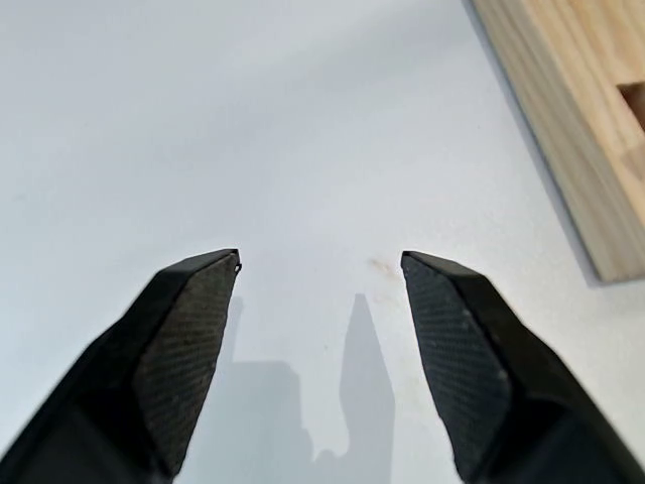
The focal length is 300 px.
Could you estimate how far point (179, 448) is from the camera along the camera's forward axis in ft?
0.215

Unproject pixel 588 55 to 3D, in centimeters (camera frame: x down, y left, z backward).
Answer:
(-7.8, -10.8, -12.1)

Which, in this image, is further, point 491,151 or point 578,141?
point 491,151

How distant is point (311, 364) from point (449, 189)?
9.7 cm

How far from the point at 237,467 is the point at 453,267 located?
0.105 metres

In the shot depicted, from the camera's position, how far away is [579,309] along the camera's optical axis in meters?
0.116

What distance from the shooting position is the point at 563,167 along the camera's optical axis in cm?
12.2

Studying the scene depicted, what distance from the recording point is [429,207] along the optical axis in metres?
0.135

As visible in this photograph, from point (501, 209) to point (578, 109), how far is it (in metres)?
0.044

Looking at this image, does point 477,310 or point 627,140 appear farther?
point 627,140

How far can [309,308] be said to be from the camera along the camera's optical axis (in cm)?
12.9

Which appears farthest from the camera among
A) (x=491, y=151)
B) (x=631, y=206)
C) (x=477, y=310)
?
(x=491, y=151)

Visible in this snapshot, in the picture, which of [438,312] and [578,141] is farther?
[578,141]

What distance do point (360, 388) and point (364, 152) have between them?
10.5 cm

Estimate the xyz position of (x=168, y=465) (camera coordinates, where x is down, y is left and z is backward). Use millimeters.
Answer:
(43, 30, -61)

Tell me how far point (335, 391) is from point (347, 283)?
4.3 cm

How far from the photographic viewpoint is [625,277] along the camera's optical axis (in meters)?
0.116

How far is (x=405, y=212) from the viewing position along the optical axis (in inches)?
5.36

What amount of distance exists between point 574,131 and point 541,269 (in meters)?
0.054

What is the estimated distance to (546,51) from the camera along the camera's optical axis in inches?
4.88

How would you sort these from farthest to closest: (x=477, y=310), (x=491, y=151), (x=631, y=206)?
(x=491, y=151)
(x=631, y=206)
(x=477, y=310)

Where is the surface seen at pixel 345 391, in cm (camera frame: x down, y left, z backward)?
(5.4, -1.0, -11.7)

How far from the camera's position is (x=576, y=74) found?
4.68 inches
